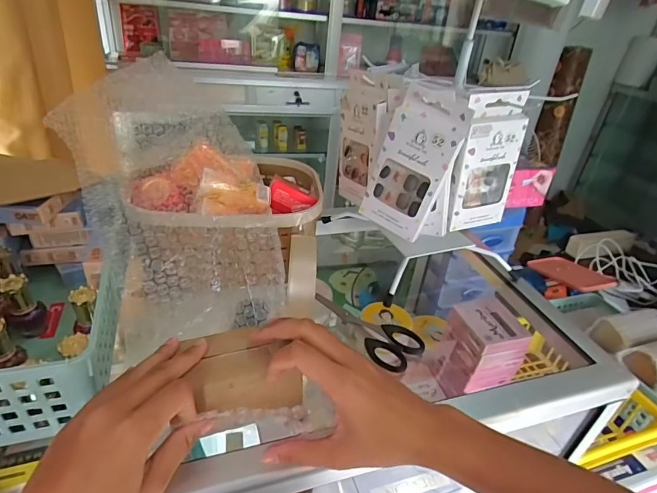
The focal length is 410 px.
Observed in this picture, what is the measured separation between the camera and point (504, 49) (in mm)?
2079

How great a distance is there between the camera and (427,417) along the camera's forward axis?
0.293 m

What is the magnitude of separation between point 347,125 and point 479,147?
0.142m

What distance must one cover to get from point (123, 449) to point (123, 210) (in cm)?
23.4

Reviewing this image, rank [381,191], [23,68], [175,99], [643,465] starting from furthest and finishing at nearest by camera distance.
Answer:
[175,99], [23,68], [643,465], [381,191]

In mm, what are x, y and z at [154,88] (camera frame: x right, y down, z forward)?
(-674, -610, 1602)

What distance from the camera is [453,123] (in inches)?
14.70

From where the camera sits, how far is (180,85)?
1635 mm

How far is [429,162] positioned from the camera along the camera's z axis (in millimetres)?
388

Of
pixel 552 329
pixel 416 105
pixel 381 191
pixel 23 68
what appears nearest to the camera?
pixel 416 105

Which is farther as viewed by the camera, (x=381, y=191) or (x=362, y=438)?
(x=381, y=191)

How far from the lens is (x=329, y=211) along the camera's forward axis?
0.605m

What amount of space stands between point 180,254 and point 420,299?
530mm

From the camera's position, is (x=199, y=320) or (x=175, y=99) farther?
(x=175, y=99)

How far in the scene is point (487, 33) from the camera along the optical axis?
6.837ft

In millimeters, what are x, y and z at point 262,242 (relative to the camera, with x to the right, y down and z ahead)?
(-65, -4, 408)

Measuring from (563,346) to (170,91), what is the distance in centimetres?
161.8

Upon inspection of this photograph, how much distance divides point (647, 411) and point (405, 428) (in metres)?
0.540

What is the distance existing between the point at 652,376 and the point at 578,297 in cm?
21.7

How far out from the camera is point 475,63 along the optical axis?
2.274 meters

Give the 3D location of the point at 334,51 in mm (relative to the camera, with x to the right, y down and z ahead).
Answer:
(27, -827, 1760)

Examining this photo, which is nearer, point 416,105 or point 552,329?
point 416,105

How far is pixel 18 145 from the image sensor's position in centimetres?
90.5
